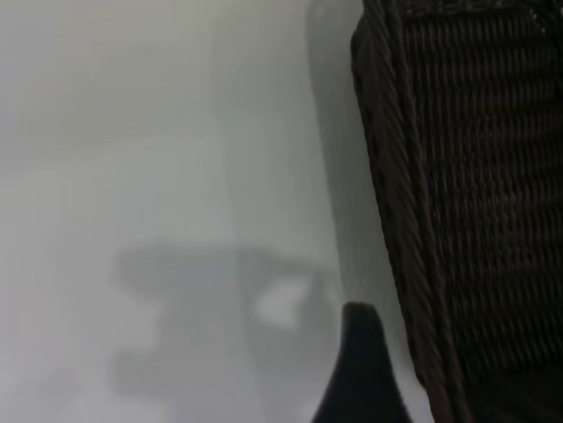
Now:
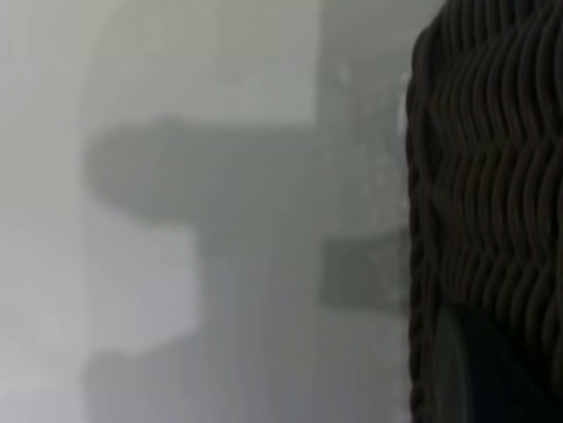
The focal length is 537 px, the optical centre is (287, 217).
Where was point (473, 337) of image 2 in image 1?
on the gripper
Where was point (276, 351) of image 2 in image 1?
[296, 167]
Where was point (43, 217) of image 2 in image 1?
[185, 79]
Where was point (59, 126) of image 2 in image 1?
[199, 36]
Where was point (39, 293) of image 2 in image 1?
[178, 117]
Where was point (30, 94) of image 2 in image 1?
[187, 19]
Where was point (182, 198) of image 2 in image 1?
[255, 80]
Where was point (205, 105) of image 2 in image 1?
[273, 35]
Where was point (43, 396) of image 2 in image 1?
[173, 169]
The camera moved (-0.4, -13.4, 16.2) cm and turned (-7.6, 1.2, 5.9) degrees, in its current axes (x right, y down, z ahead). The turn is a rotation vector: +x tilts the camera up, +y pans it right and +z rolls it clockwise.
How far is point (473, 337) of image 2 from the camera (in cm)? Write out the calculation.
Match in image 1: it moves with the camera, so can't triangulate
Depth by eye ≈ 10.8 cm
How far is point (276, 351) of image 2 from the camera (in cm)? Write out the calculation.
Match in image 1: (296, 167)
Lens distortion: small
Corrected for the turn = (296, 167) rotated by (7.6, -1.2, -5.9) degrees = (276, 94)
Shift in y = 94 - 351 = -257 px
Pixels from centre = 94 - 217 = -123 px
Depth = (focal length · move down - pixels from centre · move ahead) / shift = (537 · (-13.4) - (-123) · 16.2) / (-257) = (-7195.8 - (-1992.6)) / (-257) = -5203.2 / (-257) = 20.2 cm
